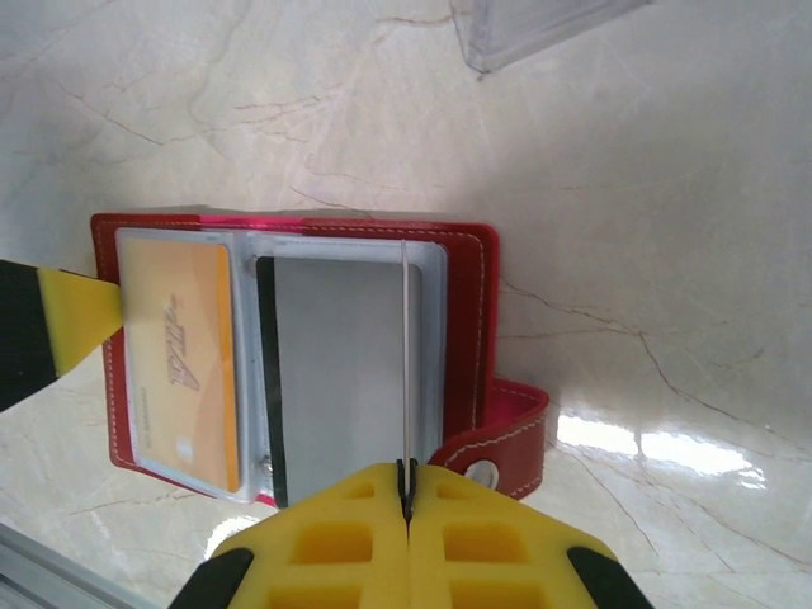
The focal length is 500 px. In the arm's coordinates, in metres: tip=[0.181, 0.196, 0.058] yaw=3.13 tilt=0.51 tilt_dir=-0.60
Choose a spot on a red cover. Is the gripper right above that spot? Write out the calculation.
Red cover: at (491, 411)
Going straight down, the gripper lands at: (477, 410)
Error right in the image ≈ 0.004 m
Error up in the image ≈ 0.000 m
Image right, in the arm's axes = (cos(yaw), sin(yaw)) = (cos(3.13), sin(3.13)) = (-1.000, 0.012)
Image up, in the arm's axes = (-sin(yaw), cos(yaw)) = (-0.012, -1.000)
Move = error right × image right + error up × image up = 0.004 × (-1.000, 0.012) + 0.000 × (-0.012, -1.000) = (-0.004, 0.000) m
New position = tip + move = (0.181, 0.196) + (-0.004, 0.000) = (0.177, 0.196) m
Length of the move = √((-0.004)² + 0.000²) = 0.004 m
Lined up (within 0.02 m)? 0.004 < 0.02, so yes
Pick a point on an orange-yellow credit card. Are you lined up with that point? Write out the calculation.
Orange-yellow credit card: at (175, 282)
Going straight down, the gripper lands at: (477, 410)
Error right in the image ≈ -0.103 m
Error up in the image ≈ 0.030 m
Image right, in the arm's axes = (cos(yaw), sin(yaw)) = (cos(3.13), sin(3.13)) = (-1.000, 0.012)
Image up, in the arm's axes = (-sin(yaw), cos(yaw)) = (-0.012, -1.000)
Move = error right × image right + error up × image up = -0.103 × (-1.000, 0.012) + 0.030 × (-0.012, -1.000) = (0.103, -0.031) m
New position = tip + move = (0.181, 0.196) + (0.103, -0.031) = (0.284, 0.165) m
Length of the move = √(0.103² + (-0.031)²) = 0.108 m
Lined up (within 0.02 m)? 0.108 ≥ 0.02, so no
